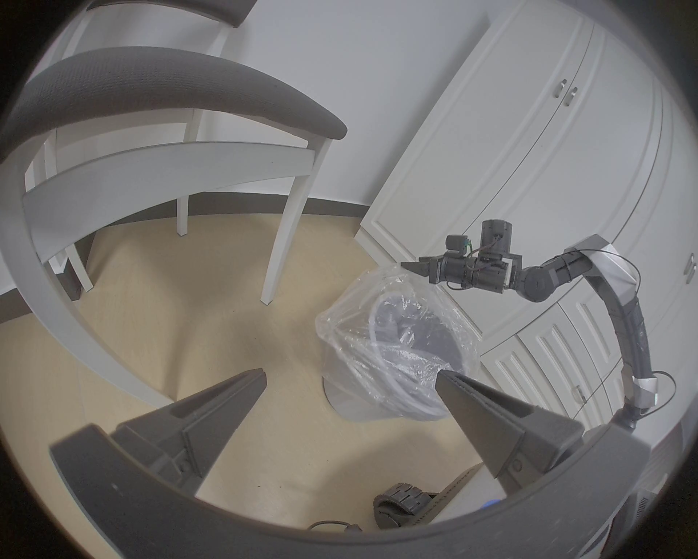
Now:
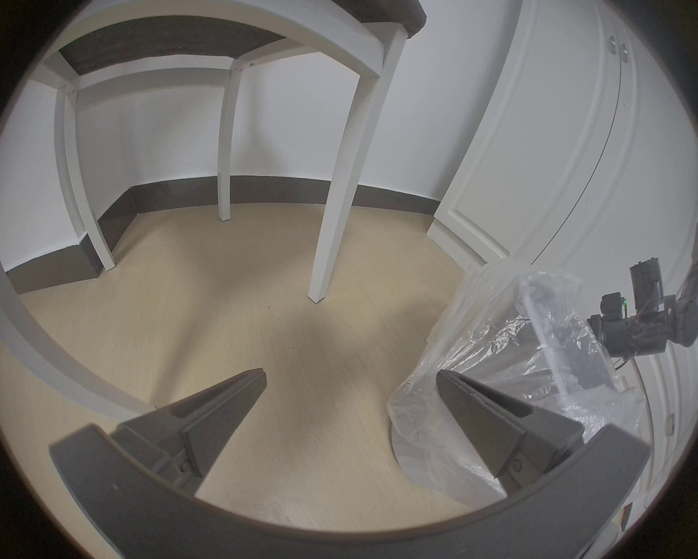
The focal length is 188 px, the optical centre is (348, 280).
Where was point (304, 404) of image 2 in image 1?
[269, 374]
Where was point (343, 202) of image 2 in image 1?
[285, 245]
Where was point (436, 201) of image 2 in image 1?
[365, 206]
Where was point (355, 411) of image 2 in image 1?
[302, 375]
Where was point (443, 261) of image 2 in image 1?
[366, 263]
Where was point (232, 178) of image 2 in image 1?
[190, 197]
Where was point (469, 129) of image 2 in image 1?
[401, 146]
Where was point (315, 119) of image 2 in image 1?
[262, 142]
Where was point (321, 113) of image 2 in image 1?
[268, 136]
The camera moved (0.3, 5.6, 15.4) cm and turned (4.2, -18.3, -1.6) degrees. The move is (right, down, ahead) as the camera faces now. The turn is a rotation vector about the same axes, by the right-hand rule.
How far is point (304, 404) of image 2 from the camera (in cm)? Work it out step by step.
Match in image 1: (269, 374)
Lens distortion: too large to triangulate
Depth ~ 22.6 cm
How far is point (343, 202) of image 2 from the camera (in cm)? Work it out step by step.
Match in image 1: (285, 245)
Lens distortion: small
Corrected for the turn = (285, 245) rotated by (-4.2, 18.3, 1.6) degrees = (348, 260)
Disparity in y = 260 - 202 = 58 px
Pixels from centre = 260 - 280 = -20 px
Depth = (focal length * move down - pixels from centre * move ahead) / disparity = (188 * 5.6 - (-20) * 15.4) / 58 = (1052.8 - (-308)) / 58 = 1360.8 / 58 = 23.5 cm
